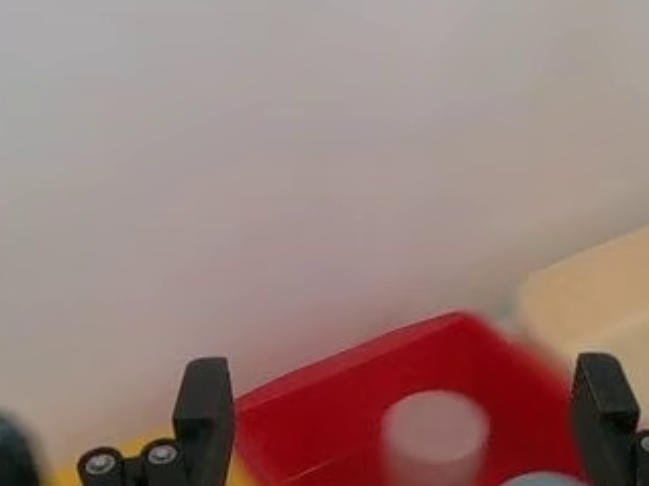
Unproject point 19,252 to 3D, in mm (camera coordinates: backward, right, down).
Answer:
(-366, -133, 5)

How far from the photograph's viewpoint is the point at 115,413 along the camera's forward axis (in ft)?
1.42

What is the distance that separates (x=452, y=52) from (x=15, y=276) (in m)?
0.24

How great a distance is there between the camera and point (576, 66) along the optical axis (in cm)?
48.4

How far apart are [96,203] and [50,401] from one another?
4.31 inches

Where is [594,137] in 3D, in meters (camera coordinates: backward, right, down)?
(-0.524, 0.179, -0.069)

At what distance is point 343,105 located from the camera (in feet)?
1.36

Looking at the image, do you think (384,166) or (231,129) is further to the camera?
(384,166)

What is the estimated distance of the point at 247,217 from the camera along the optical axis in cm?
41.7

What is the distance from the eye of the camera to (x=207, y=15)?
357 millimetres

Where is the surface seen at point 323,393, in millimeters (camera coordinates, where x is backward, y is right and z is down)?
(-435, 0, 82)

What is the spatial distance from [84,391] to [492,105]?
273mm

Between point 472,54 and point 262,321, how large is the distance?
0.19m

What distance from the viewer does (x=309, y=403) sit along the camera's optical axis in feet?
1.42

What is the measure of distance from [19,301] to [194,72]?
5.16 inches

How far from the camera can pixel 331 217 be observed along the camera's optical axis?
0.44 m

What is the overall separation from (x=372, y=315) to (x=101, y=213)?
0.18 metres

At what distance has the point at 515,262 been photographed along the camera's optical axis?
1.770 ft

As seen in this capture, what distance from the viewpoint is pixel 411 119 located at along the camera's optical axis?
17.32 inches
